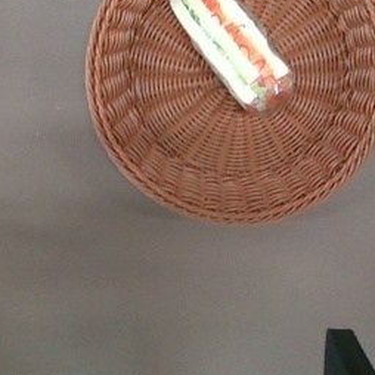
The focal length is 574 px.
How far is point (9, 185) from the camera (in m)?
0.62
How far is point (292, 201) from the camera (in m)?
0.58
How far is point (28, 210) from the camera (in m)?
0.63
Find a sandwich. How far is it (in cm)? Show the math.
Position in the image: (230, 40)
Opposite edges: (204, 58), (253, 21)
Apparent span = √((253 − 204)² + (58 − 21)²) = 61 px
True span ≈ 5.3 cm
Distance from the camera = focal length × true span ÷ apparent span = 574 × 5.3 ÷ 61 = 49.9 cm
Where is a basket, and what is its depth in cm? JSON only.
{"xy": [155, 132], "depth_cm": 59.8}
